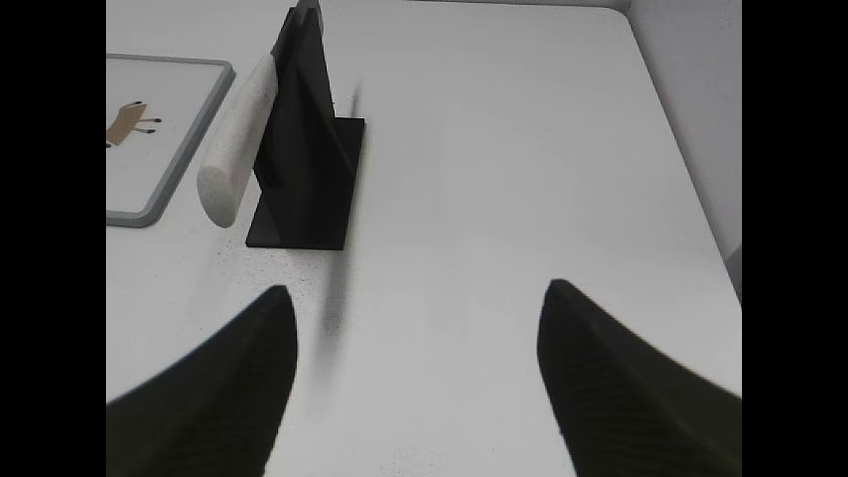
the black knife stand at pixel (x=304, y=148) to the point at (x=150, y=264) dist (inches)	6.0
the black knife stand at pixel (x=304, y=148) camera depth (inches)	14.6
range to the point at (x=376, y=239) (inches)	15.8
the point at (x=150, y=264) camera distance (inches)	15.1
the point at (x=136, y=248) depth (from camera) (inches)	15.5
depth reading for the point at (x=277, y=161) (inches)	12.7
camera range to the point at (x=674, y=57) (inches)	20.0
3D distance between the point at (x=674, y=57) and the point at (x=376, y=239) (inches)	14.4
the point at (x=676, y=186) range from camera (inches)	17.3
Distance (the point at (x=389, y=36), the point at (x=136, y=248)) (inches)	14.1
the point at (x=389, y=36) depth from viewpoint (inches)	22.9
